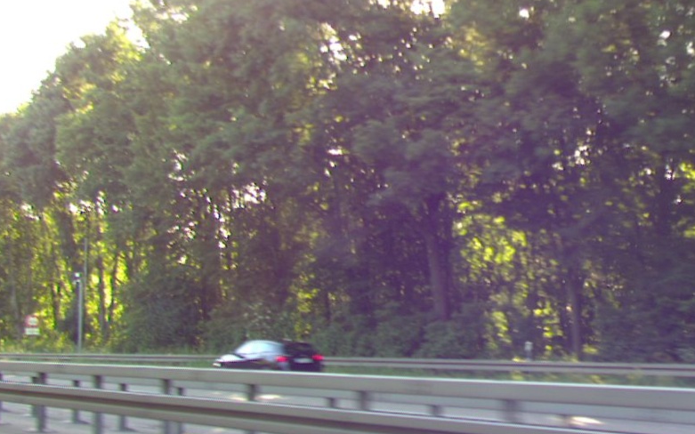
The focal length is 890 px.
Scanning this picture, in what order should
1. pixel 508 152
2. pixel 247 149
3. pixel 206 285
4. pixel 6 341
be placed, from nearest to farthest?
pixel 508 152 < pixel 247 149 < pixel 206 285 < pixel 6 341

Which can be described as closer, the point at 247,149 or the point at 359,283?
the point at 247,149

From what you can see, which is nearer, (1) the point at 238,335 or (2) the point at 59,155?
(1) the point at 238,335

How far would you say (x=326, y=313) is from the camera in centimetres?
4851

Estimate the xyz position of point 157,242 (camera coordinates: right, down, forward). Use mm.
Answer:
(-10453, 1533, 52875)

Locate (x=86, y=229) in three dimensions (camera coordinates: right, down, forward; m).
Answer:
(-16.82, 0.96, 62.97)

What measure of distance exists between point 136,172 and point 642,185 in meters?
28.8

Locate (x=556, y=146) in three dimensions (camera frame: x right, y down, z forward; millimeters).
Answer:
(6119, -2056, 25746)

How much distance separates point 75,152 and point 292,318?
16.6 meters

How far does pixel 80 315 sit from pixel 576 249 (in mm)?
41791

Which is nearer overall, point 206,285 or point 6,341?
point 206,285

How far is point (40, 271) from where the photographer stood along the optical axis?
73.0m

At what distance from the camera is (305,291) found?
142ft

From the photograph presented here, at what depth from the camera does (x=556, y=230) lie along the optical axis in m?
29.3

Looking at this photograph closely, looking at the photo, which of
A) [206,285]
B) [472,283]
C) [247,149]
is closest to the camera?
[247,149]

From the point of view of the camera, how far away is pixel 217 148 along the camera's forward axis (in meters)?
35.1

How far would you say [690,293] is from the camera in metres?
25.2

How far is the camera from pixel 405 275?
36468 mm

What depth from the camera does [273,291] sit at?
44.3 metres

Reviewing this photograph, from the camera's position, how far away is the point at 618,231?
25770 mm

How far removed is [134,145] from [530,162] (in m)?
25.2

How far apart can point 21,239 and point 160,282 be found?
35.4 metres

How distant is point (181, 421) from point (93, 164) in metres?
39.2
